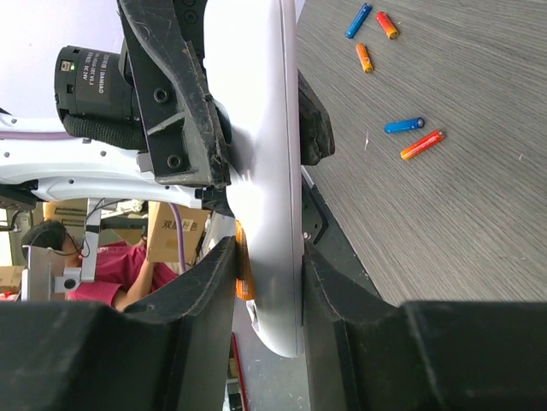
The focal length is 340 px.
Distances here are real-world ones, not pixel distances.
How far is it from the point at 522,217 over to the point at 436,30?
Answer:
18.8 cm
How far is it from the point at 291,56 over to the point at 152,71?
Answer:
8.9 cm
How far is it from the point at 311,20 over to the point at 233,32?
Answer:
50.8 cm
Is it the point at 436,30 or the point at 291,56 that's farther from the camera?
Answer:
the point at 436,30
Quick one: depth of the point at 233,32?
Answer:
8.4 cm
